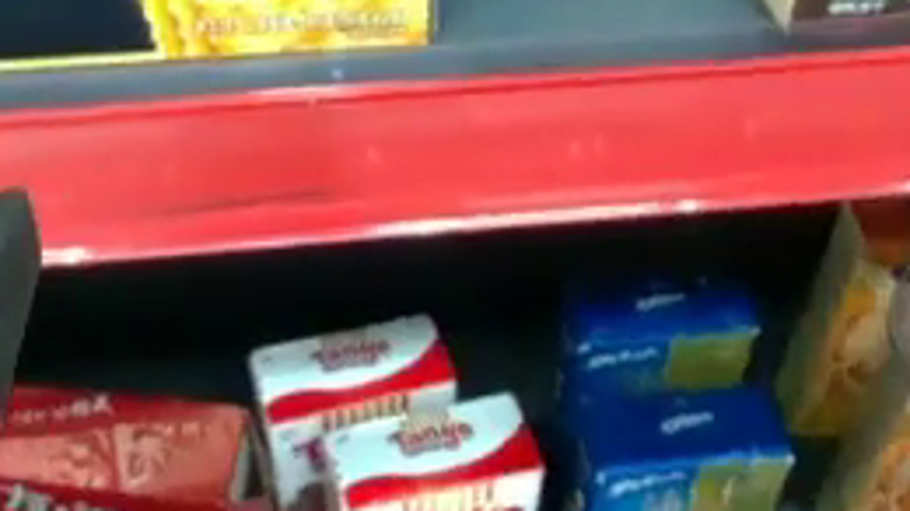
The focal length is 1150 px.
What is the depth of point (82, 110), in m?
0.29
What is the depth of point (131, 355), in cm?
67.3
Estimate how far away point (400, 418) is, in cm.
57.7
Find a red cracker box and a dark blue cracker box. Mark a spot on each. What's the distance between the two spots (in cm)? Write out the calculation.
Red cracker box: at (432, 474), depth ≈ 56.2 cm
Dark blue cracker box: at (680, 463), depth ≈ 56.8 cm
Gap in the image plane ≈ 12.4 cm
Depth gap = 56.8 - 56.2 = 0.6 cm
Total distance = √(gap in the image plane² + depth gap²) = √(12.4² + 0.6²) = 12.4 cm
